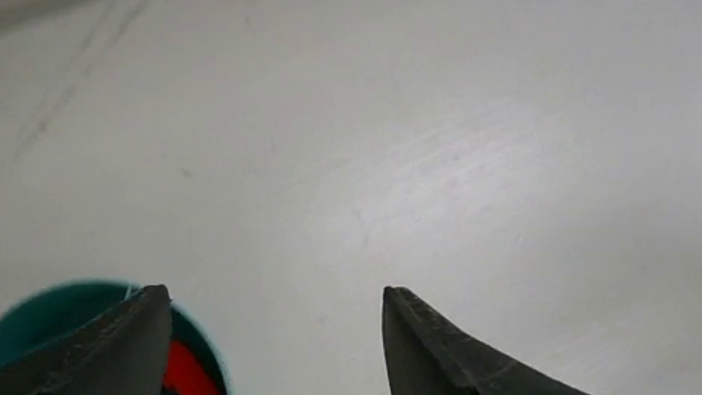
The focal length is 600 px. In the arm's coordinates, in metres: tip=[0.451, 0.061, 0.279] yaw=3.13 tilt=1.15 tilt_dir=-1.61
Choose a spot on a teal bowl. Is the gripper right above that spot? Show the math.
Teal bowl: at (32, 313)
Spot straight below the gripper: (265, 360)
Error right in the picture ≈ -0.134 m
Error up in the picture ≈ 0.022 m
Picture right, in the arm's axes = (cos(yaw), sin(yaw)) = (cos(3.13), sin(3.13)) = (-1.000, 0.012)
Picture up, in the arm's axes = (-sin(yaw), cos(yaw)) = (-0.012, -1.000)
Move = error right * picture right + error up * picture up = -0.134 * (-1.000, 0.012) + 0.022 * (-0.012, -1.000) = (0.134, -0.024) m
Target = tip + move = (0.451, 0.061) + (0.134, -0.024) = (0.585, 0.037) m
Length of the move = sqrt(0.134^2 + (-0.024)^2) = 0.136 m
Lined up (within 0.02 m)? 0.136 >= 0.02, so no
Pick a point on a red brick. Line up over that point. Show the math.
Red brick: at (194, 388)
Spot straight below the gripper: (265, 360)
Error right in the picture ≈ -0.040 m
Error up in the picture ≈ -0.019 m
Picture right, in the arm's axes = (cos(yaw), sin(yaw)) = (cos(3.13), sin(3.13)) = (-1.000, 0.012)
Picture up, in the arm's axes = (-sin(yaw), cos(yaw)) = (-0.012, -1.000)
Move = error right * picture right + error up * picture up = -0.040 * (-1.000, 0.012) + (-0.019) * (-0.012, -1.000) = (0.040, 0.019) m
Target = tip + move = (0.451, 0.061) + (0.040, 0.019) = (0.491, 0.080) m
Length of the move = sqrt(0.040^2 + 0.019^2) = 0.044 m
Lined up to begin with (within 0.02 m)? 0.044 >= 0.02, so no
